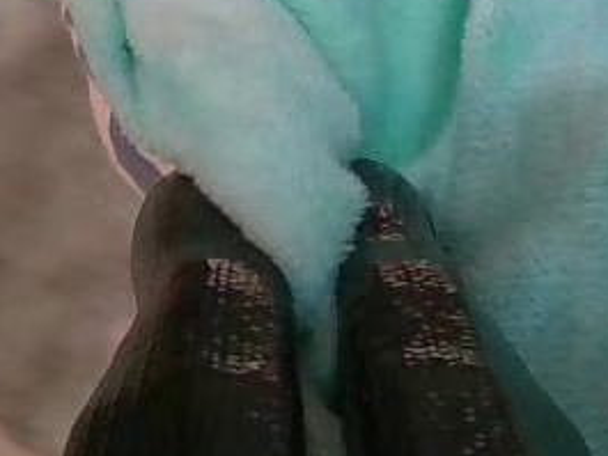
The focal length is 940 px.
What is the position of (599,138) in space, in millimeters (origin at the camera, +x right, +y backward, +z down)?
(31, -100, -10)

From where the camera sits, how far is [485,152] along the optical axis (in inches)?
4.05

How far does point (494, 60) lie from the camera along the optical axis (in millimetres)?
105

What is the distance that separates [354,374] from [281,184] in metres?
0.018

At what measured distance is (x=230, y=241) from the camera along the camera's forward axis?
73 mm

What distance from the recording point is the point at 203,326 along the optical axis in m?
0.066

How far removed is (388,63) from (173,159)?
0.100ft

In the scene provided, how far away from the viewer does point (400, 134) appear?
104 millimetres

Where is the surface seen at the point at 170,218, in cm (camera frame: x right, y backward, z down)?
(-1.1, -7.7, -0.1)

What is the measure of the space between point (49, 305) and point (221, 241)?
907mm

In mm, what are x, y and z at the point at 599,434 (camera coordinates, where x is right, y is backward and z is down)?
(28, -92, 19)

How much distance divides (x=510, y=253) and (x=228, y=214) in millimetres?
35

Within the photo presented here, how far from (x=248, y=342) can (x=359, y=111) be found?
0.041 metres

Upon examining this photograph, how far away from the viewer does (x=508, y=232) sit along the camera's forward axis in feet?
0.328

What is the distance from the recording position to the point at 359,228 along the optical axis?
7.9 cm

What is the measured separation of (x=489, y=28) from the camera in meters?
0.106

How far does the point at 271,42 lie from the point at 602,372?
0.147 ft

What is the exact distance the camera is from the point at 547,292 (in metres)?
0.096
